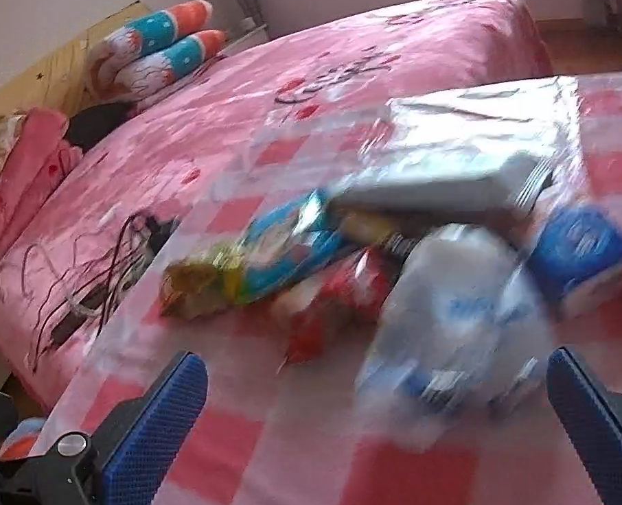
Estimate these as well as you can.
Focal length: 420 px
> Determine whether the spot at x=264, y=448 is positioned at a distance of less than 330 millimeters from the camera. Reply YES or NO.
YES
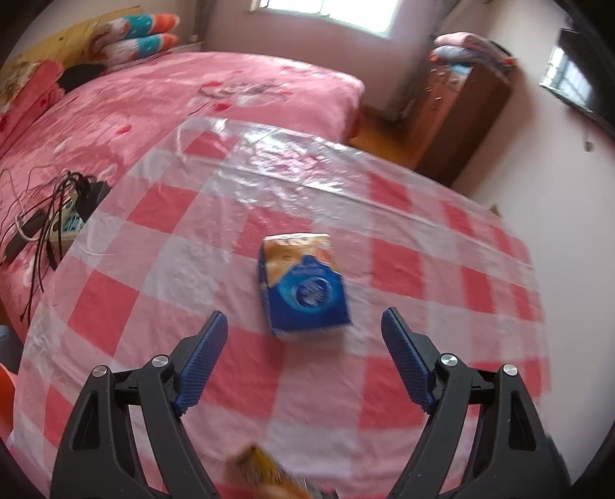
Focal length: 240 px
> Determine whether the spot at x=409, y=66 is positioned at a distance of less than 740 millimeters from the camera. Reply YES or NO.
NO
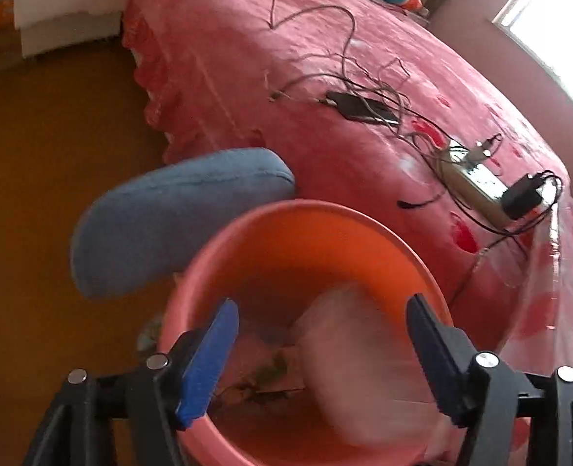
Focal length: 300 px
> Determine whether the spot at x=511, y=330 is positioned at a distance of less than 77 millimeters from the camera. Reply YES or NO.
NO
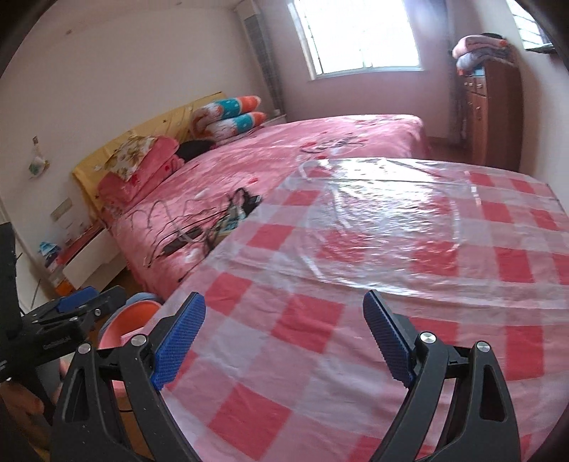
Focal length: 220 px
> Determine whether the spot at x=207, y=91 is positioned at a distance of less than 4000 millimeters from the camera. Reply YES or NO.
YES
